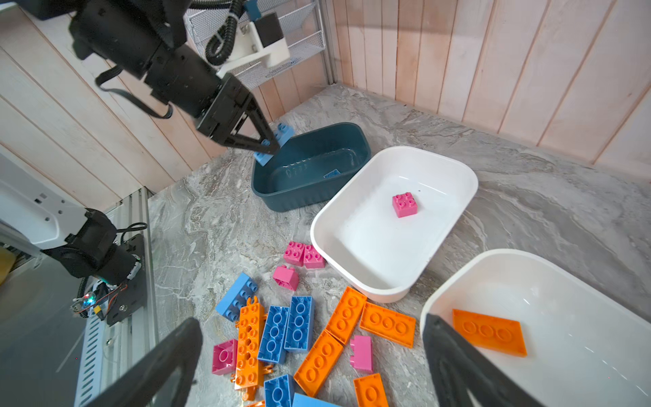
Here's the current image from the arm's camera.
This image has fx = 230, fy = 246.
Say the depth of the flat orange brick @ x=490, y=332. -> about 25.3 cm
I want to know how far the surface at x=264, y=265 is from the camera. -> about 40.9 cm
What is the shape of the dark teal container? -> The dark teal container is an open rectangular tub with rounded corners.
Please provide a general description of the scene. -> Several robotic arms are positioned around a grey marbled countertop on which toy building bricks are scattered beside open containers. Some of the bricks have already been placed inside the containers. Wooden panelling and a wire rack are visible in the background.
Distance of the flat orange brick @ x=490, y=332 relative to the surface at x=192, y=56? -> about 42.2 cm
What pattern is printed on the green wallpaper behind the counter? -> There is no green wallpaper behind the counter; the wall is covered in pale wooden boards.
